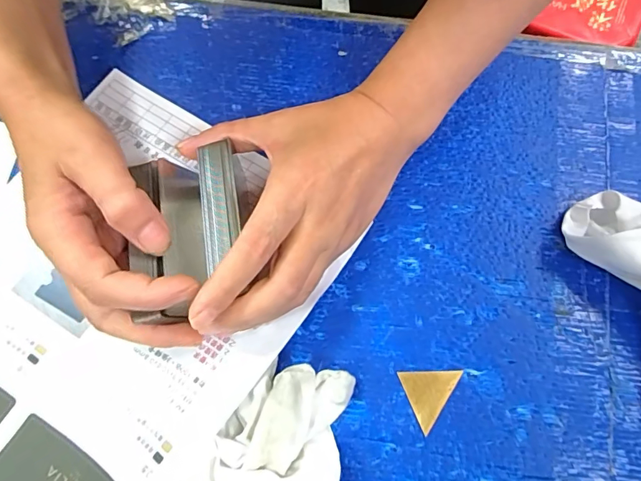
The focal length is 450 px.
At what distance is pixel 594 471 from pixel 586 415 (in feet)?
0.096

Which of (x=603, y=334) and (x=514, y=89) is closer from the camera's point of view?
(x=603, y=334)

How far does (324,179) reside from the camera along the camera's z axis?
23.1cm

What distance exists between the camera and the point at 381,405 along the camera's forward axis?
25.3 cm

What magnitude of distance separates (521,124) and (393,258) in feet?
0.436

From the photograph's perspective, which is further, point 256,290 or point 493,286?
point 493,286

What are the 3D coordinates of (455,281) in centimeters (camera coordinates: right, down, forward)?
(8.5, 2.5, 27.1)

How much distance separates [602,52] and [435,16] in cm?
16.2

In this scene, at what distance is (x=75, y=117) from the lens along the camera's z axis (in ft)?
0.782

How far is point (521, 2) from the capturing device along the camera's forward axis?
0.230 meters

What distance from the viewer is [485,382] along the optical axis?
251 millimetres

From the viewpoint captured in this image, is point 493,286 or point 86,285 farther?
point 493,286

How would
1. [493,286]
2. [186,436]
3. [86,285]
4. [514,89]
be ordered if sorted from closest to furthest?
[86,285]
[186,436]
[493,286]
[514,89]

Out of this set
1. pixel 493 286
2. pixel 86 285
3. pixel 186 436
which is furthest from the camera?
pixel 493 286

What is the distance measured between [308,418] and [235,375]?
0.158 ft

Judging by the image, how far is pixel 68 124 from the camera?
0.772 feet

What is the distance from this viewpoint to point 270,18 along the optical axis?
338 mm

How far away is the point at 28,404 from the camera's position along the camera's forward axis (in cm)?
26.7

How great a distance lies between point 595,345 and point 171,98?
319mm

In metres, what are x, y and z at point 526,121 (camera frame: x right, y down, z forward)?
(0.144, -0.083, 0.299)

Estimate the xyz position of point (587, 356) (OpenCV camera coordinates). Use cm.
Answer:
(15.9, 6.9, 25.2)

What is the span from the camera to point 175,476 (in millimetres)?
231

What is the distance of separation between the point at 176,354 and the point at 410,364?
0.137m
